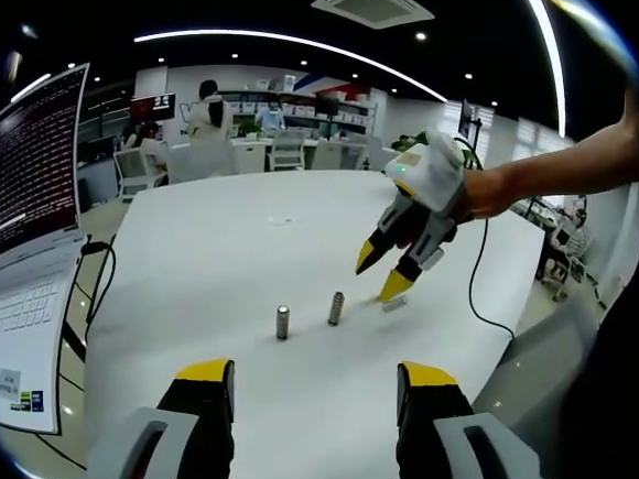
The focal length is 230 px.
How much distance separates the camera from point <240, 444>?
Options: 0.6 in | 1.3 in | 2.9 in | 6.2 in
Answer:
6.2 in
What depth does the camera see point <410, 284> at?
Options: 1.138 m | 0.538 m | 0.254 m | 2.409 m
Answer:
0.254 m
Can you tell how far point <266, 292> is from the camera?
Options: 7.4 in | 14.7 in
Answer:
14.7 in
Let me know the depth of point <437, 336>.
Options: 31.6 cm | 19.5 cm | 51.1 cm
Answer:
31.6 cm
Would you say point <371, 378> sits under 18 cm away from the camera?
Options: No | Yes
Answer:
No
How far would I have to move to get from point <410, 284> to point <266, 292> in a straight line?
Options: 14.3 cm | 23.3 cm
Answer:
23.3 cm
